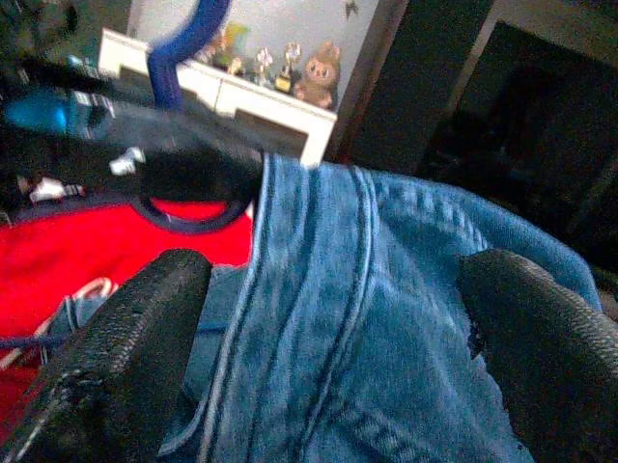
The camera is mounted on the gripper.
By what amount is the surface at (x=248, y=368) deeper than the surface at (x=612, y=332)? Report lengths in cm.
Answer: It's 4.8 cm deeper.
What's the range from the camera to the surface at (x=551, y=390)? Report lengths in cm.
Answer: I'd estimate 6.9 cm.
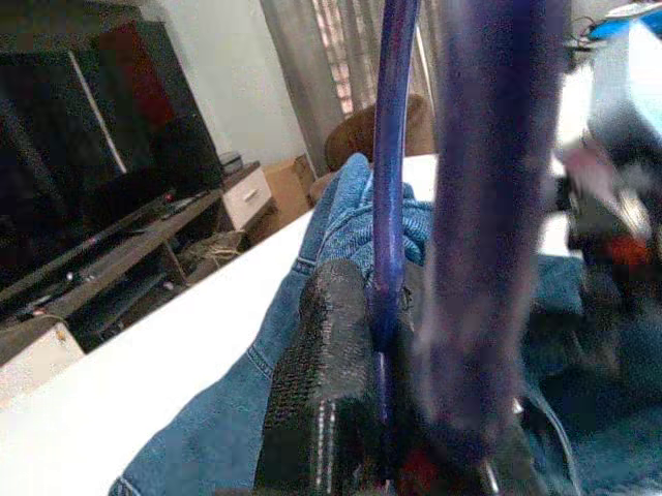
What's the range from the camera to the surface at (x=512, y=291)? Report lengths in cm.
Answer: I'd estimate 6.1 cm.
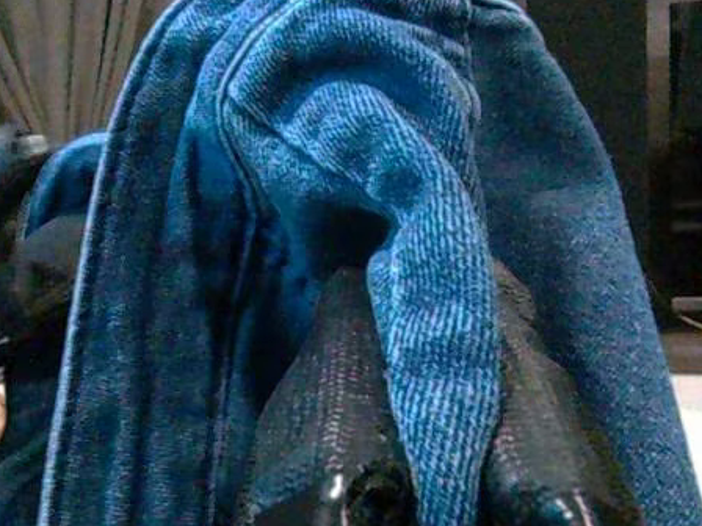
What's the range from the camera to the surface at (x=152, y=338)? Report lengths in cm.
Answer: I'd estimate 11.1 cm.
